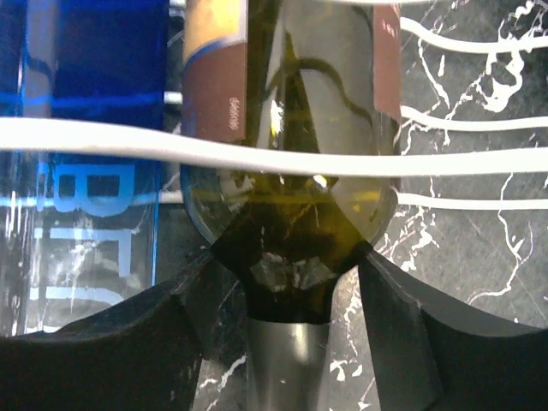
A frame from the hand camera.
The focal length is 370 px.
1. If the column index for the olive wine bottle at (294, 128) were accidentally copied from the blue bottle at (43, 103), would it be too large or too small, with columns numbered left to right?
too small
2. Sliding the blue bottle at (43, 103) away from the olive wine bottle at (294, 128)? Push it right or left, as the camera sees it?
left
